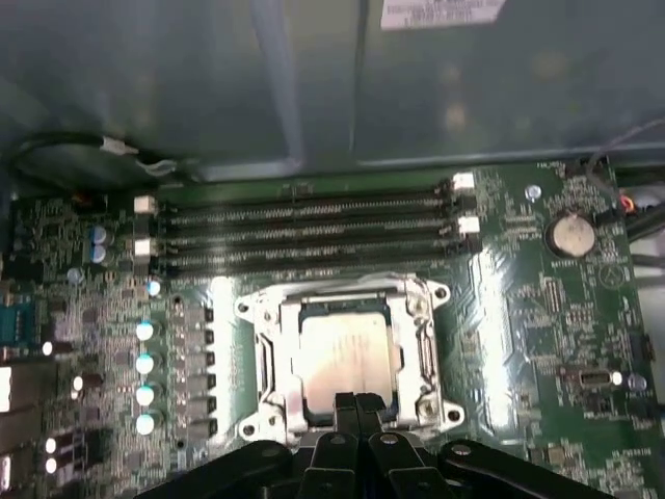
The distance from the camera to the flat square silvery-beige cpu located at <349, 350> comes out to 0.186 m.
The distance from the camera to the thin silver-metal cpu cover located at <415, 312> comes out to 0.190 m.
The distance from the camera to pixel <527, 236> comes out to 0.202 m.
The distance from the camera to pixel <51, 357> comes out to 0.191 m.
